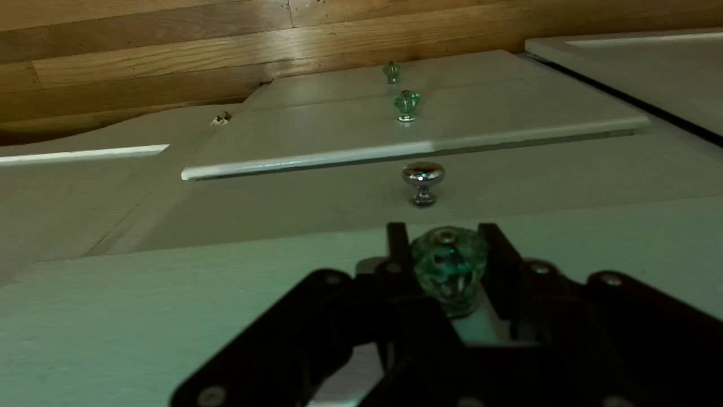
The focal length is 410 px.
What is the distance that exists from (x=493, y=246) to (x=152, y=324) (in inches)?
7.05

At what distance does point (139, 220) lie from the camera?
0.34 metres

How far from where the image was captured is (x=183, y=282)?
0.820ft

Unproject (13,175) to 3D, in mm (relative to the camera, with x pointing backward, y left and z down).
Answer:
(-516, 436, -37)

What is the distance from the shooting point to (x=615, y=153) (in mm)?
344

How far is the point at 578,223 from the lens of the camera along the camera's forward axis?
250 mm

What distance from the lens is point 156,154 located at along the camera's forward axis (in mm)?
523

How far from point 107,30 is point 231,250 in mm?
778

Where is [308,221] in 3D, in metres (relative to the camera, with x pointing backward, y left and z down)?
(-0.304, 0.041, 0.012)

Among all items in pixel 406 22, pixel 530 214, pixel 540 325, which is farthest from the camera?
pixel 406 22

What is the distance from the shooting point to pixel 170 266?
0.27 metres

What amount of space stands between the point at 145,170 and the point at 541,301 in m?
0.47

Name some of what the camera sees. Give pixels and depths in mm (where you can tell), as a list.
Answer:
- silver knob [423, 182]: 291 mm
- green glass knob [449, 271]

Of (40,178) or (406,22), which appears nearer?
(40,178)

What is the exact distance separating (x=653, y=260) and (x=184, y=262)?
0.27 metres

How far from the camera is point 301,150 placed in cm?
42.1

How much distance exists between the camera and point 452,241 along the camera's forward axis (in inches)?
6.38

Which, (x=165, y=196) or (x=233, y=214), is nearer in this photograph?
(x=233, y=214)
